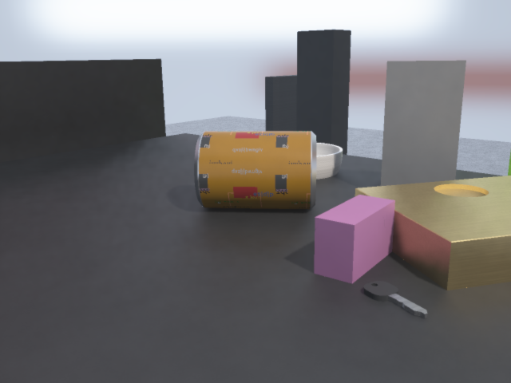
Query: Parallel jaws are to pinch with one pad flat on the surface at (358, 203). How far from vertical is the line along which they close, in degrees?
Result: Approx. 0°.
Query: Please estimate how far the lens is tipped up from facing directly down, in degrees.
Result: Approx. 75°.
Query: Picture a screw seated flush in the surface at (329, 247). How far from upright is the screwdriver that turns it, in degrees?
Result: Approx. 90°.
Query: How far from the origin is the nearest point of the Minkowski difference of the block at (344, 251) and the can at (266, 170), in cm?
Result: Approx. 6.8 centimeters.
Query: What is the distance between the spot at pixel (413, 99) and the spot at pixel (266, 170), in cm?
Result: Approx. 16.6 centimeters.
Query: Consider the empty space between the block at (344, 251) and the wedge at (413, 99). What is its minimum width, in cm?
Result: Approx. 14.4 centimeters.
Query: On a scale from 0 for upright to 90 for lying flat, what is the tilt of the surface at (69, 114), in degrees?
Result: Approx. 0°.
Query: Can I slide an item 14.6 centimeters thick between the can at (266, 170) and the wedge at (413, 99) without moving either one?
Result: No.
